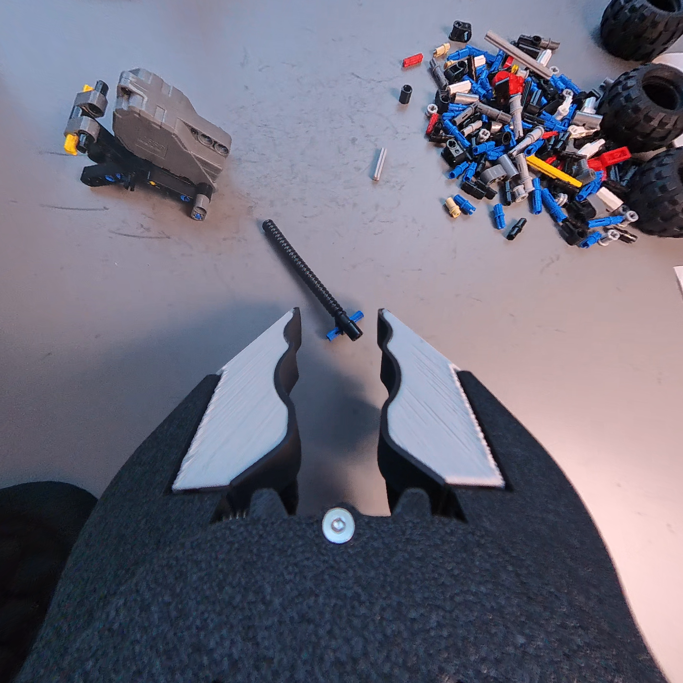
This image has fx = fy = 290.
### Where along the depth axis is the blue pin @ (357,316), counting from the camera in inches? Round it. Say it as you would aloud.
Six inches.

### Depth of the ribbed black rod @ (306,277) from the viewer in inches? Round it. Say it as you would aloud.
Six inches.

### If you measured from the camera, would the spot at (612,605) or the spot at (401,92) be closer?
The spot at (612,605).

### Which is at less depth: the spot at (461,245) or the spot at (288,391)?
The spot at (288,391).

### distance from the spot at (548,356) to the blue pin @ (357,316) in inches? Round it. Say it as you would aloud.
Five inches.

